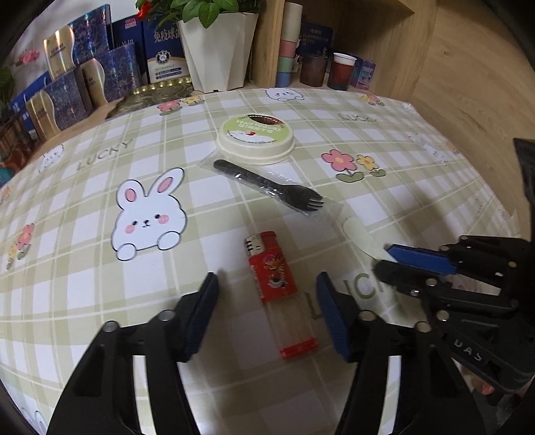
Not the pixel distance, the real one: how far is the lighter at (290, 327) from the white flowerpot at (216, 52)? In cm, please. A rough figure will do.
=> approximately 45cm
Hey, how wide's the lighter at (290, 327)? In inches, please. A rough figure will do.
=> approximately 1in
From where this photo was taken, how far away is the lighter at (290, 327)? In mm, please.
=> approximately 115mm
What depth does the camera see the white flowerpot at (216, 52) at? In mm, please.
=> approximately 293mm
